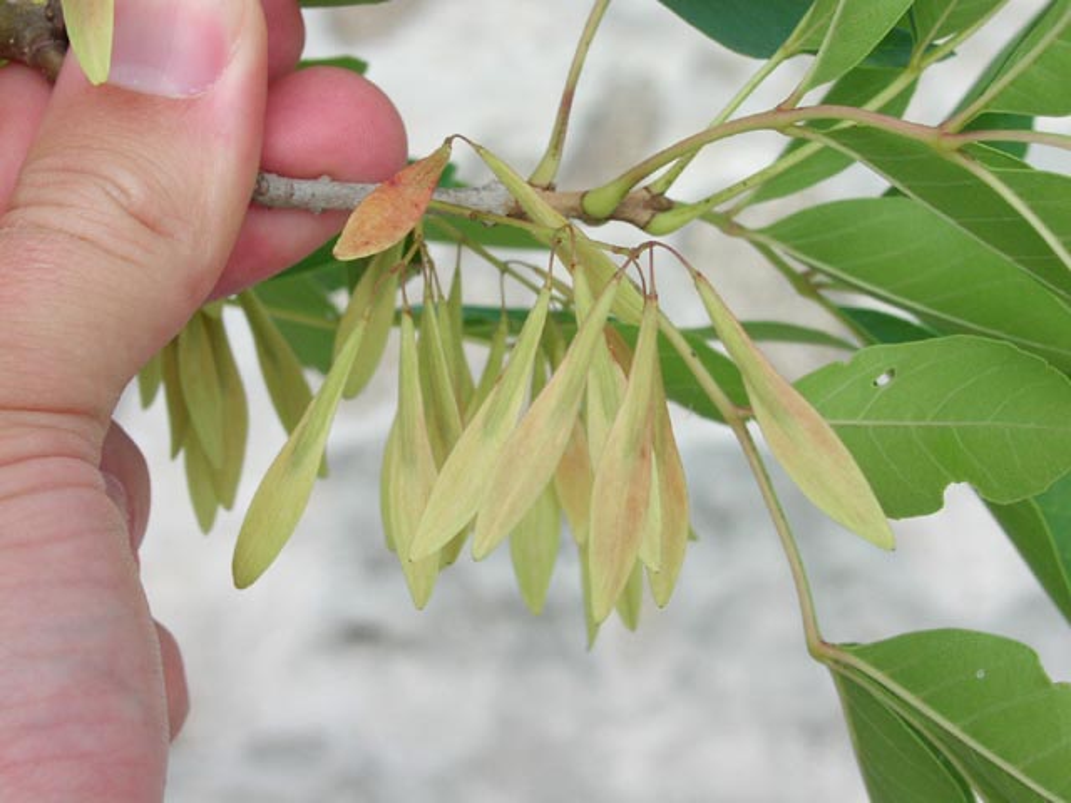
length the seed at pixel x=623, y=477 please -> 34 mm or so.
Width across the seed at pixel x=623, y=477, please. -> Somewhere near 6 mm.
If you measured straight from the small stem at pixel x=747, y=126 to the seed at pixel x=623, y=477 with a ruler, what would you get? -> About 41 mm.
